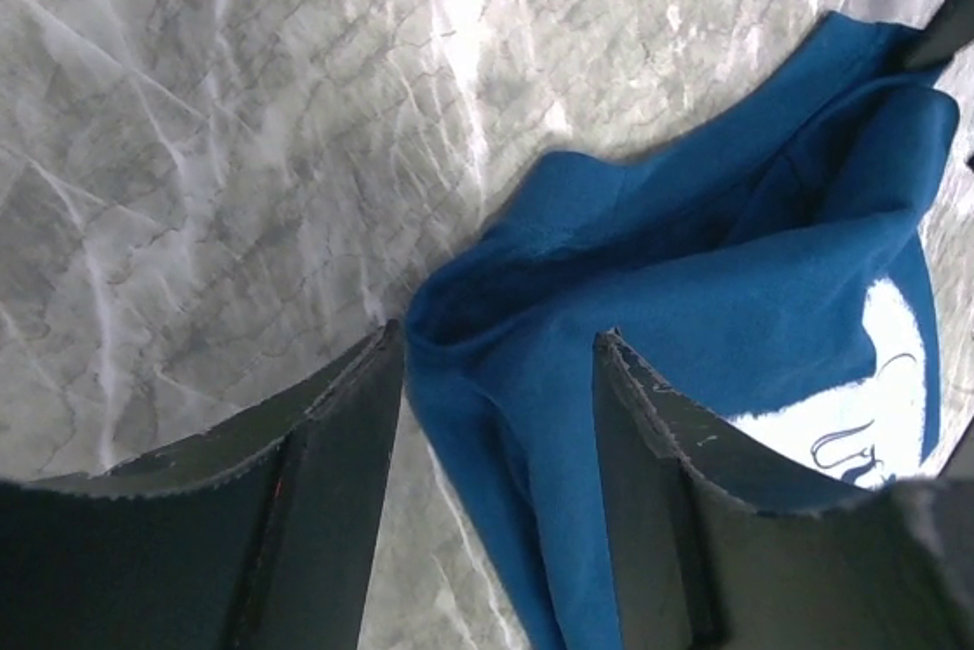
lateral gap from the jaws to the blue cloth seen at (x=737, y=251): Right 6.3 cm.
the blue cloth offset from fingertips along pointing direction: 3.8 cm.
